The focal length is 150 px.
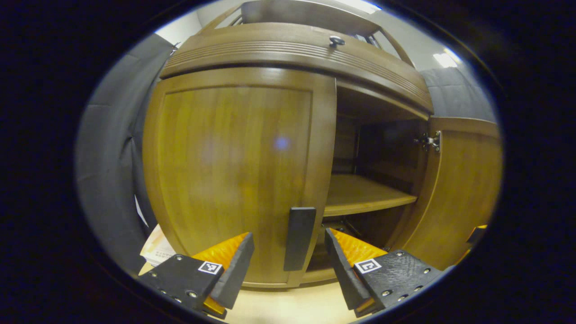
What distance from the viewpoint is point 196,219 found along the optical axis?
0.146m

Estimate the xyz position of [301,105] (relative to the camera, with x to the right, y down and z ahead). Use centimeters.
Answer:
(1.3, -6.3, 12.5)

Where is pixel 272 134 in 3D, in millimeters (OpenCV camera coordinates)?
(-15, -30, 130)

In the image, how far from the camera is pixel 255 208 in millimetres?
146

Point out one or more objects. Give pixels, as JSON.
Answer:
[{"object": "round knob", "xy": [336, 41]}]

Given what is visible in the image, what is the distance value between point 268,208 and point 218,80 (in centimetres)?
16.6

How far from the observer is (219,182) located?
0.137 metres

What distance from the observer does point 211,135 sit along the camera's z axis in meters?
0.126

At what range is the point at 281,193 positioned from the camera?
144 mm

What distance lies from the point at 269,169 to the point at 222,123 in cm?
7.0

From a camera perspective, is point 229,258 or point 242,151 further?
point 242,151

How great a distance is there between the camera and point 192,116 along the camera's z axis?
119 mm

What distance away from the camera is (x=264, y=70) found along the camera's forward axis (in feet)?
0.374

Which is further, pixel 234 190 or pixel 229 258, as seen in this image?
pixel 234 190

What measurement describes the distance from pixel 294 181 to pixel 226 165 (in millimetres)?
72

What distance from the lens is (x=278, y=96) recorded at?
0.399 ft

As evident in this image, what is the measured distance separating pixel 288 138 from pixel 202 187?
0.112 meters
